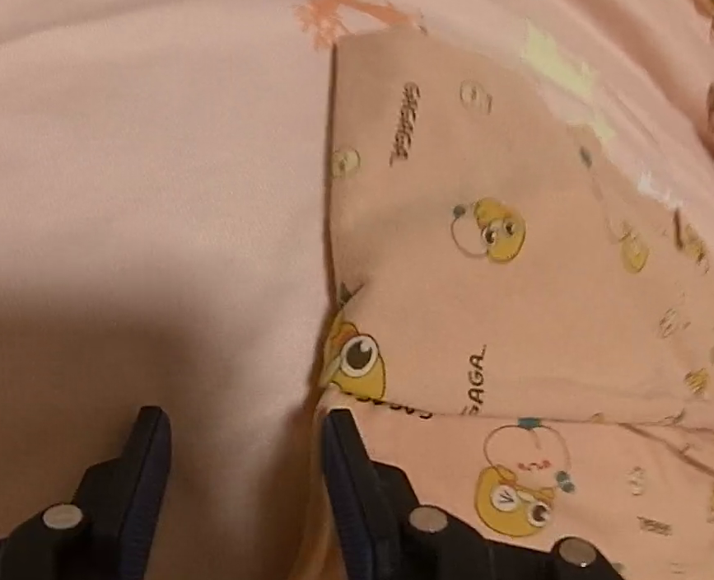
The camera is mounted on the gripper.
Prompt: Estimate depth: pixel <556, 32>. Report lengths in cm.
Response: About 30.2 cm.

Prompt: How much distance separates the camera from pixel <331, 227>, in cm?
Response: 15.0 cm, roughly.

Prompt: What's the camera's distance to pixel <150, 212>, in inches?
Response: 5.0 in or so.

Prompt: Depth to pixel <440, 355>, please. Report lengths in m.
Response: That's 0.142 m.

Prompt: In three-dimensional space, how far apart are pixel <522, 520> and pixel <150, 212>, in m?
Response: Just about 0.144 m.

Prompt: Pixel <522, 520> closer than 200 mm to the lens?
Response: yes

